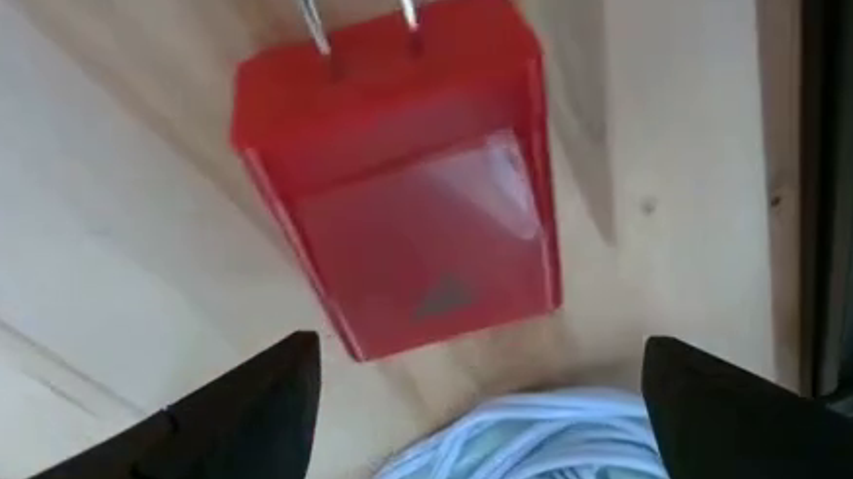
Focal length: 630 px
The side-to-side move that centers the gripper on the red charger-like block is 1.6 centimetres left.
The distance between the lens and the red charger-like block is 8.8 centimetres.
